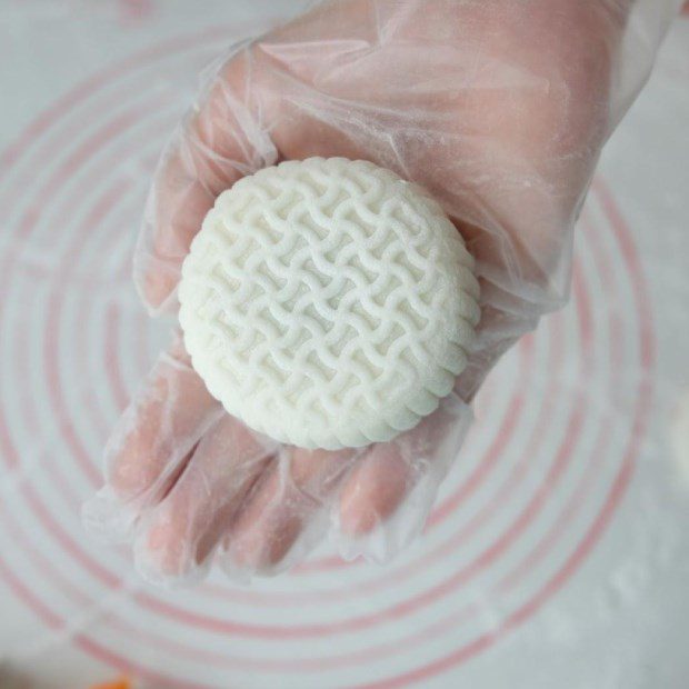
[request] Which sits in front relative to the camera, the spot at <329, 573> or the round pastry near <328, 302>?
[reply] round pastry near <328, 302>
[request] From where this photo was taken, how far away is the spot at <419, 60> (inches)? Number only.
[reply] 14.4
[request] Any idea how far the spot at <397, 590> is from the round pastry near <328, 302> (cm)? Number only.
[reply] 12.1
